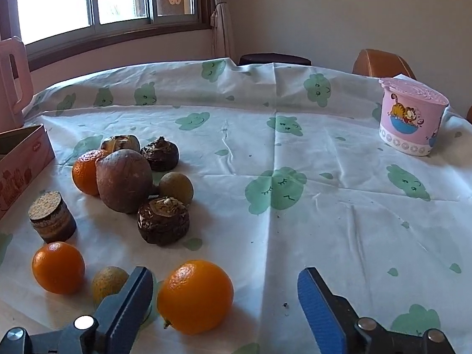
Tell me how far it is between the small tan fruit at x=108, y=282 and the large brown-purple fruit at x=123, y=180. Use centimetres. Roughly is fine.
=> It comes to 8 centimetres.
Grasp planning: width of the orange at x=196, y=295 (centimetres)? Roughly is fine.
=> The orange at x=196, y=295: about 3 centimetres.
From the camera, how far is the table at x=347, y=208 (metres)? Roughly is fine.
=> Looks like 0.19 metres.
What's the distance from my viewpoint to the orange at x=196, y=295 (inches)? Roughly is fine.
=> Approximately 4 inches.
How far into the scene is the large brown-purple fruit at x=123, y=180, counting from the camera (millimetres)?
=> About 171 millimetres from the camera.
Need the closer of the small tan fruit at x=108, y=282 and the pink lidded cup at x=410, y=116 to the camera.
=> the small tan fruit
